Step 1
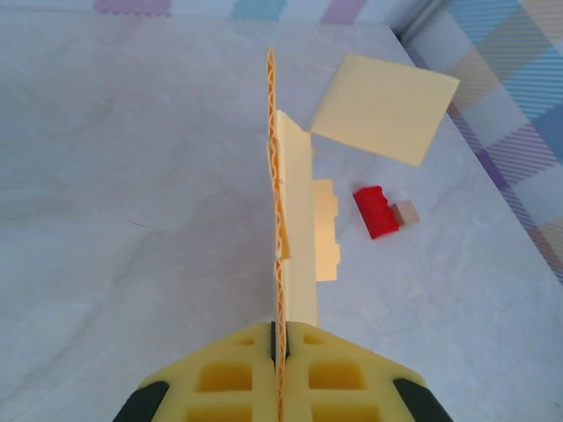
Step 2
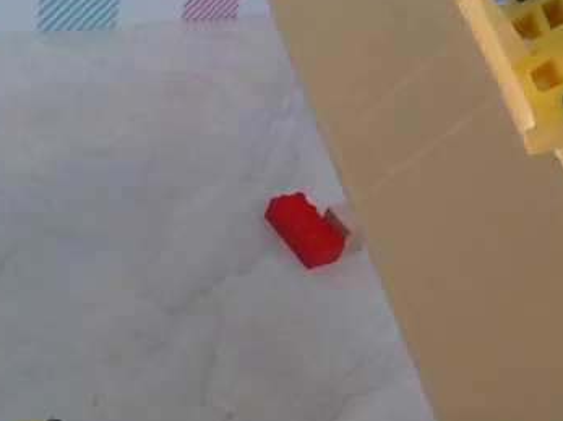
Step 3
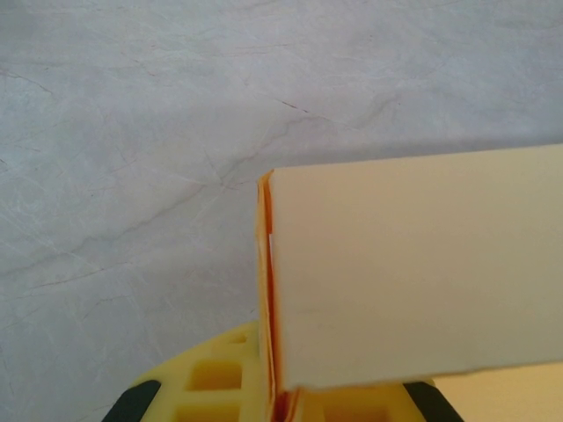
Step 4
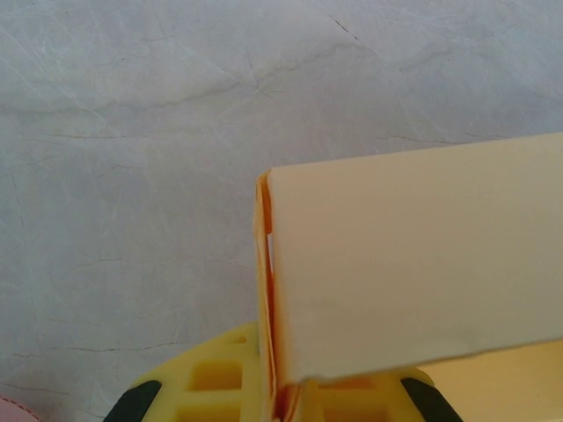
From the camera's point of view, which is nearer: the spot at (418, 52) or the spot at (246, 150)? spot at (246, 150)
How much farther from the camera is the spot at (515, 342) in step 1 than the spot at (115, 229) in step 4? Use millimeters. 318
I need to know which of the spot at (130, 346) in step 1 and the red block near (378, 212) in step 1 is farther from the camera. red block near (378, 212) in step 1
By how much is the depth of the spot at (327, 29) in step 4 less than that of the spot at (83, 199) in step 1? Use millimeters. 97
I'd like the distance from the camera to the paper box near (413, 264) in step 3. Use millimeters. 51
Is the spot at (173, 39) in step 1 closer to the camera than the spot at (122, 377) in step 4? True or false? false
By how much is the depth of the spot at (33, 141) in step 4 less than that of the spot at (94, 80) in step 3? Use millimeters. 69
